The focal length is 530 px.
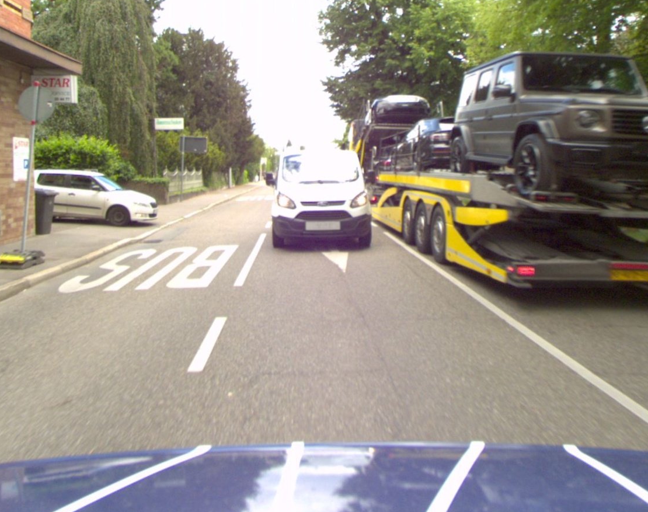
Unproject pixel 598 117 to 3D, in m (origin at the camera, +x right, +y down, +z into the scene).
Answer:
(2.49, -1.27, 4.82)

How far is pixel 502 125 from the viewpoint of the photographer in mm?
7028

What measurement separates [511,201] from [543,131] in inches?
34.9

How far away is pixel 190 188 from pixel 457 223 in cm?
2295

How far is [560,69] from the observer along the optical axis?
308 inches

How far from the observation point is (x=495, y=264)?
6478mm

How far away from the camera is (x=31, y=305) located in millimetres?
7144

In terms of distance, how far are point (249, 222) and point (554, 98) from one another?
12.4m

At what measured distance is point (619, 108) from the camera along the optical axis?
15.8 feet

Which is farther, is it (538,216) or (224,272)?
(224,272)

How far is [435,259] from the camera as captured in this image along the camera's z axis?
8981 mm

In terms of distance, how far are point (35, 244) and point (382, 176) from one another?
329 inches

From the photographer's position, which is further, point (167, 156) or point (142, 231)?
point (167, 156)

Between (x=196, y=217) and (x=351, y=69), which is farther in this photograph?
(x=351, y=69)

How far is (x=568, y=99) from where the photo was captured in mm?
5817

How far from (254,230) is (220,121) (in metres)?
25.0

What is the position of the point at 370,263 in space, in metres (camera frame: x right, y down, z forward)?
(0.80, 0.09, 9.62)

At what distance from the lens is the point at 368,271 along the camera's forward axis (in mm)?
8785

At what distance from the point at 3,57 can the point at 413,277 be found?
26.6 ft

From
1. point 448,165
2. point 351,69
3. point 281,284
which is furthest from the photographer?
point 351,69

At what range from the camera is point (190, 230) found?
15393 millimetres

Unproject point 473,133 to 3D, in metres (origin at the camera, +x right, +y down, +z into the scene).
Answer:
(2.35, -1.94, 8.31)

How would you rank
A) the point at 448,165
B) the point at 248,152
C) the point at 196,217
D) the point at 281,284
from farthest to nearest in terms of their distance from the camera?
the point at 248,152 → the point at 196,217 → the point at 448,165 → the point at 281,284
